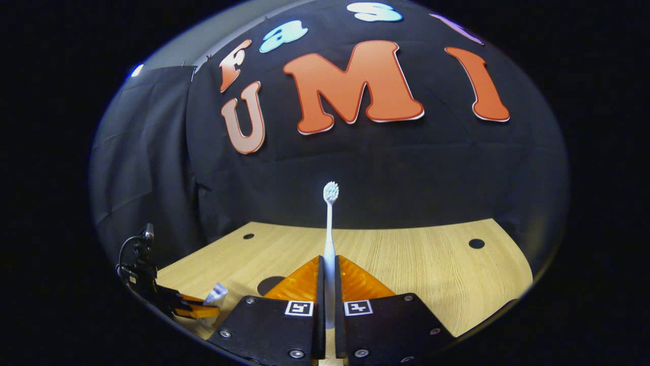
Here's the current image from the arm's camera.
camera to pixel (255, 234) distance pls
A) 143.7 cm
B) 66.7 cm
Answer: B) 66.7 cm
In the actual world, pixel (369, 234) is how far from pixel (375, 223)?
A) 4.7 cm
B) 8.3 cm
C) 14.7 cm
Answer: A) 4.7 cm
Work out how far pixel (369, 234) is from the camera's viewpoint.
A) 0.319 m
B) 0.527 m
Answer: B) 0.527 m
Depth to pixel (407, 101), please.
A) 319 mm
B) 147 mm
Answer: A) 319 mm
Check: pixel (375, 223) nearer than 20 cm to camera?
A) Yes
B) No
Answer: B) No
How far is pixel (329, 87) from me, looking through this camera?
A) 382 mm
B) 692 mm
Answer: A) 382 mm
